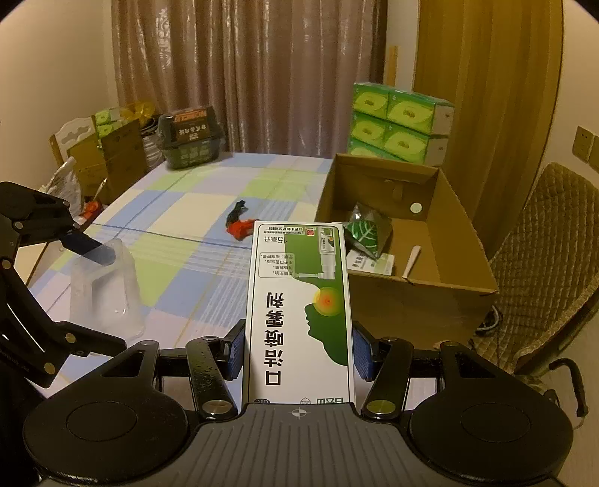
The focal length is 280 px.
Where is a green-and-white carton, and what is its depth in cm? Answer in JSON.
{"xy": [300, 300], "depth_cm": 13.2}
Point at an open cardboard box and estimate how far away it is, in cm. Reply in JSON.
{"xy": [412, 300], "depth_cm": 26.4}
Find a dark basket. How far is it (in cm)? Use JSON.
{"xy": [191, 139], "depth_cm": 71.3}
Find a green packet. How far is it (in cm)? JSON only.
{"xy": [367, 232], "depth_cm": 42.6}
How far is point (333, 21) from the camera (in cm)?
109.6
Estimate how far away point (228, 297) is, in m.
0.406
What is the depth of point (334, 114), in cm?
145.8
